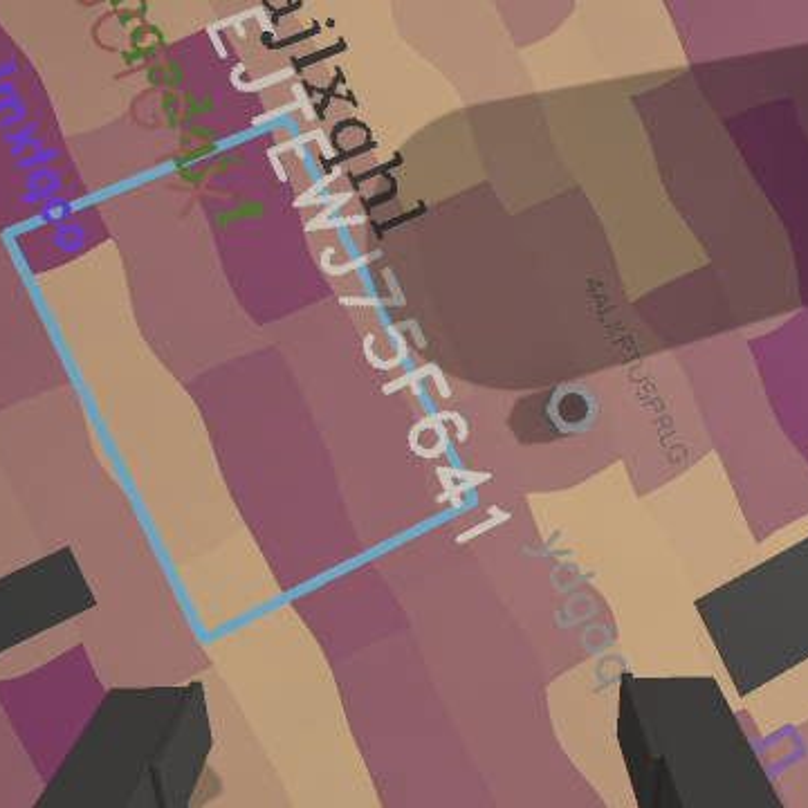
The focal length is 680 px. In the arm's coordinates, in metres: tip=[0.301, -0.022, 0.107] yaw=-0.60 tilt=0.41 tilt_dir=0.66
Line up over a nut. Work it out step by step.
Nut: at (584, 409)
Spot straight below the gripper: (396, 621)
Error right in the image ≈ 0.052 m
Error up in the image ≈ 0.055 m
Image right, in the arm's axes = (cos(yaw), sin(yaw)) = (cos(-0.60), sin(-0.60)) = (0.825, -0.565)
Image up, in the arm's axes = (-sin(yaw), cos(yaw)) = (0.565, 0.825)
Move = error right · image right + error up · image up = 0.052 · (0.825, -0.565) + 0.055 · (0.565, 0.825) = (0.074, 0.016) m
Target = tip + move = (0.301, -0.022) + (0.074, 0.016) = (0.375, -0.006) m
Distance to move = √(0.074² + 0.016²) = 0.076 m
Lined up before moving (within 0.02 m)? 0.076 ≥ 0.02, so no
